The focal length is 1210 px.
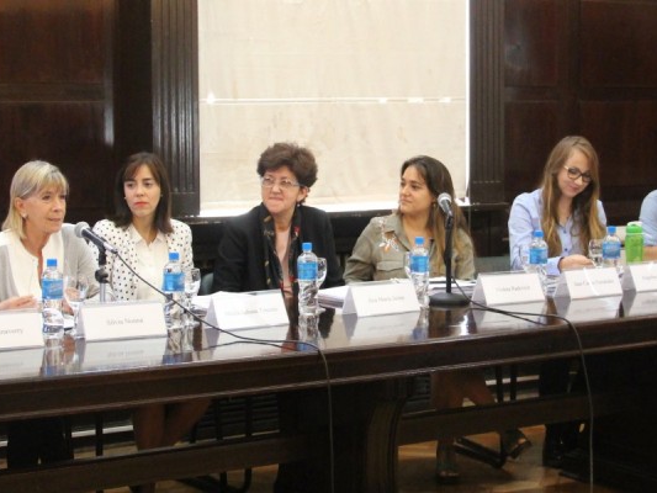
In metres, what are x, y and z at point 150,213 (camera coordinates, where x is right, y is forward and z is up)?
(-0.61, 4.17, 0.11)

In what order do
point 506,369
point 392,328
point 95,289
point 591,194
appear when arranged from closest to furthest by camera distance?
point 392,328 < point 95,289 < point 591,194 < point 506,369

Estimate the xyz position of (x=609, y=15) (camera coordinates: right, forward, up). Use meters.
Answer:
(1.47, 6.32, 1.21)

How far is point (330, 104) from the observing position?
18.4 feet

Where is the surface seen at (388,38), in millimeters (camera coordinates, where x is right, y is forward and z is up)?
(286, 5709, 983)

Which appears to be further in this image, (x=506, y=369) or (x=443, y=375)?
(x=506, y=369)

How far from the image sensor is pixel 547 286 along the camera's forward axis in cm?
393

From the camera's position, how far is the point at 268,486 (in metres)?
4.14

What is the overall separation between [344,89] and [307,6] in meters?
0.42

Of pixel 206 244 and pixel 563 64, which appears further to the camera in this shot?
pixel 563 64

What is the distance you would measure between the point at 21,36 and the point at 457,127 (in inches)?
84.9

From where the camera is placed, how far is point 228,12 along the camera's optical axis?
17.3 ft

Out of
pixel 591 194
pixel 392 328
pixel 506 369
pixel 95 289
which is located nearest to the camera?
pixel 392 328

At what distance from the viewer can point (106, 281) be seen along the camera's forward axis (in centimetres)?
333

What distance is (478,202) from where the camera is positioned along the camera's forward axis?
590 centimetres

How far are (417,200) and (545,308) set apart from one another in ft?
3.00

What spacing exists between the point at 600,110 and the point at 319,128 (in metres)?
1.66

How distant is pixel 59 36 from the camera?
16.3 feet

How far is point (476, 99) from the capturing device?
5894mm

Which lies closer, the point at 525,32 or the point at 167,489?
the point at 167,489

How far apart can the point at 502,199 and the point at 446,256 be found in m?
2.48

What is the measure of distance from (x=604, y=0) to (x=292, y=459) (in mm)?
3838

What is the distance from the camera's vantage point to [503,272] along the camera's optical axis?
3655 mm
